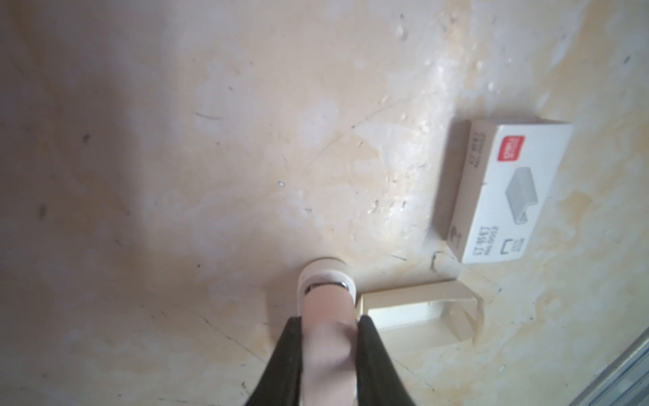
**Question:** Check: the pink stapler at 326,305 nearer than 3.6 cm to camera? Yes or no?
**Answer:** No

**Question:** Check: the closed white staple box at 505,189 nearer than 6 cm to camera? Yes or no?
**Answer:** No

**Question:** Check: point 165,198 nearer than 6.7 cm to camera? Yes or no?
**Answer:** No

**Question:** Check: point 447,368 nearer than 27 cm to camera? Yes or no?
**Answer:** Yes

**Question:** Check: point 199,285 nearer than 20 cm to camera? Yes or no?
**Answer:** Yes

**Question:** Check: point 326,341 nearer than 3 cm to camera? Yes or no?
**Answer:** No

